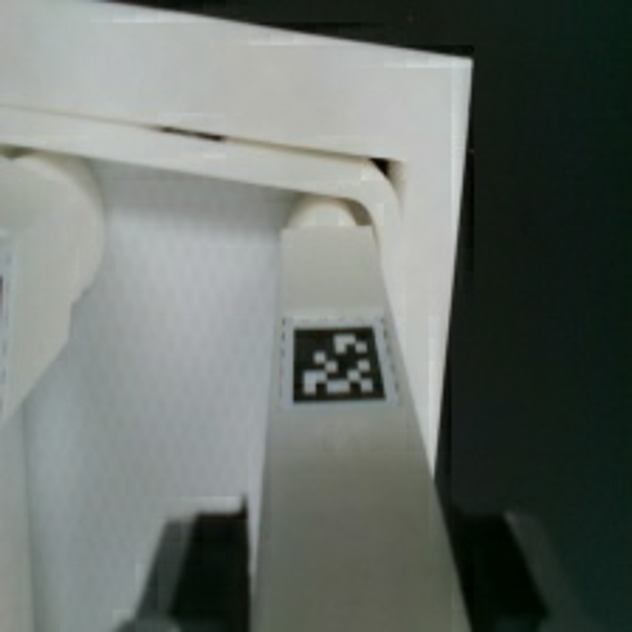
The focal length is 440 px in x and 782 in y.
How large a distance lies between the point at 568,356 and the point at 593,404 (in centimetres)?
2.0

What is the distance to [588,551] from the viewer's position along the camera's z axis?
0.22m

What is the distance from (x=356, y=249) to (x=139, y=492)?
0.13m

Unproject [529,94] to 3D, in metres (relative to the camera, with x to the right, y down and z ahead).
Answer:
(0.084, -0.049, 0.180)

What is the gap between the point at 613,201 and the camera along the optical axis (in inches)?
7.47

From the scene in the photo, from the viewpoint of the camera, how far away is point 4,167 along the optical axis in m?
0.14

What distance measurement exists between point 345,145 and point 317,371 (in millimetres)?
74

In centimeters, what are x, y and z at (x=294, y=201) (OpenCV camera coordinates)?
(-1.0, -2.5, 17.9)

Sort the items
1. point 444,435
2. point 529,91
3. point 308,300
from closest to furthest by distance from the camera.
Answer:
point 308,300
point 529,91
point 444,435

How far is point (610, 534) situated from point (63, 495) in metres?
0.26

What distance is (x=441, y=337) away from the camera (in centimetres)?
16.4

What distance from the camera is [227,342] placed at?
0.618ft

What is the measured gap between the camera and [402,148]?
15.2 centimetres

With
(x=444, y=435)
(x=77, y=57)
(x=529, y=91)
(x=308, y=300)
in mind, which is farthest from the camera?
(x=444, y=435)

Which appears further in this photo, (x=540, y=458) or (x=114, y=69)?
(x=540, y=458)

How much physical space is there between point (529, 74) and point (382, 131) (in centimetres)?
7.1

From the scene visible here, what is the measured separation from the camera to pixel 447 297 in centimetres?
16.2

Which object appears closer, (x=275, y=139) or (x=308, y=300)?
(x=308, y=300)

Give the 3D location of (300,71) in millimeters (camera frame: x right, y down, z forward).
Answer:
(-7, -44, 146)

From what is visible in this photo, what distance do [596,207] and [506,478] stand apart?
7.7 centimetres

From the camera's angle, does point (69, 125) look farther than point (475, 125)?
No

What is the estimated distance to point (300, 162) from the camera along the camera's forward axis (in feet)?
0.50

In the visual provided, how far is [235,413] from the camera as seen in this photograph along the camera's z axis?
19.4 centimetres
